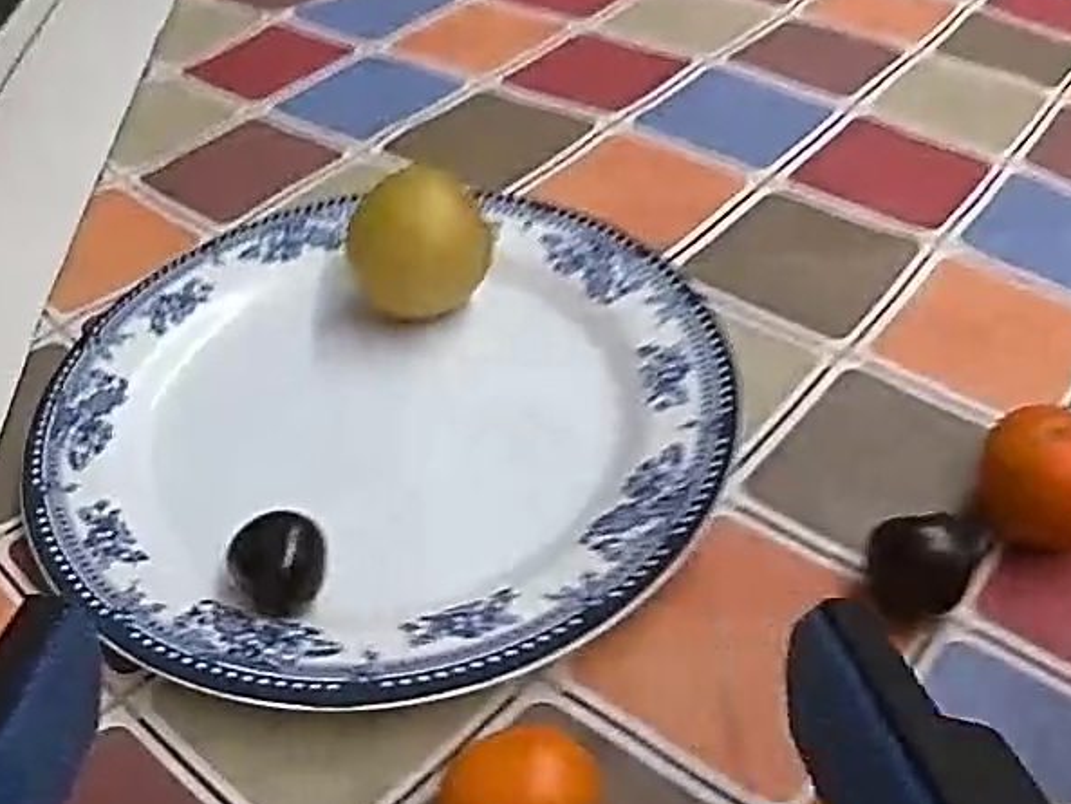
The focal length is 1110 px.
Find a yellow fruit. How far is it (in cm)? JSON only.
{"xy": [416, 241], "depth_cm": 35.3}
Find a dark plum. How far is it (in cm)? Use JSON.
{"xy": [277, 560], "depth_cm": 27.5}
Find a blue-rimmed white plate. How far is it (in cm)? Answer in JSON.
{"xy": [548, 434], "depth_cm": 32.7}
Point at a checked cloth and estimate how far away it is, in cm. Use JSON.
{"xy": [819, 109], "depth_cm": 46.2}
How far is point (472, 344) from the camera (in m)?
0.362
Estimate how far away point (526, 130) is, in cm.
47.1
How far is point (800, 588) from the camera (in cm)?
27.7
